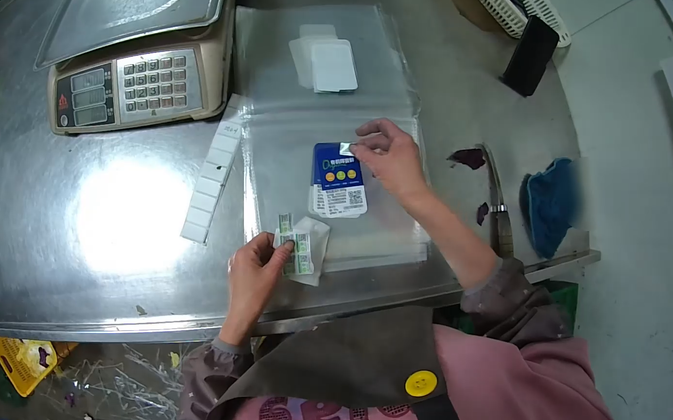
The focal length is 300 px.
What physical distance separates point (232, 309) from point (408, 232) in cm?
26.9

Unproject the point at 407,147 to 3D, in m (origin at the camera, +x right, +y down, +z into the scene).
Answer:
(0.085, -0.075, 0.342)

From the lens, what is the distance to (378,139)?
378 mm

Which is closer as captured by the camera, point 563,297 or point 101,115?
point 101,115

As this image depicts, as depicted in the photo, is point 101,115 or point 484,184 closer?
point 101,115

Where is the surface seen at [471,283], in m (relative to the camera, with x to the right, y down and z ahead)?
(0.167, 0.084, 0.330)

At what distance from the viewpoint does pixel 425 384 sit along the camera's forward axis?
0.182 m

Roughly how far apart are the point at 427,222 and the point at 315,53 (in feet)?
1.027

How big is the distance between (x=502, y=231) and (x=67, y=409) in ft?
7.307

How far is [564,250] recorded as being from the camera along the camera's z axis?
48.5cm

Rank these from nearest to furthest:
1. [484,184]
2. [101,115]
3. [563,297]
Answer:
[101,115] < [484,184] < [563,297]

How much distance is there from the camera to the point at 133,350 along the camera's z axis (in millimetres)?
1027

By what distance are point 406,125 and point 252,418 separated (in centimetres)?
42.3

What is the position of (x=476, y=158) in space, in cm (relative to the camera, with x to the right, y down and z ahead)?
(23.6, -9.1, 45.7)

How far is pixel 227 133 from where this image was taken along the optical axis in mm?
409

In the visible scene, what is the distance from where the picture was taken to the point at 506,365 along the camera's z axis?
7.54 inches

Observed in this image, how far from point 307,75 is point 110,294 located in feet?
1.543

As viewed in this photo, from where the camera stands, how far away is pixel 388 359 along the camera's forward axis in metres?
0.217

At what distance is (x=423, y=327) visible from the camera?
0.793 feet

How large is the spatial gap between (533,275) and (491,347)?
0.321 metres

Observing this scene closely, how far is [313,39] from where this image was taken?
1.433 feet

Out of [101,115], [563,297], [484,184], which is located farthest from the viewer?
[563,297]
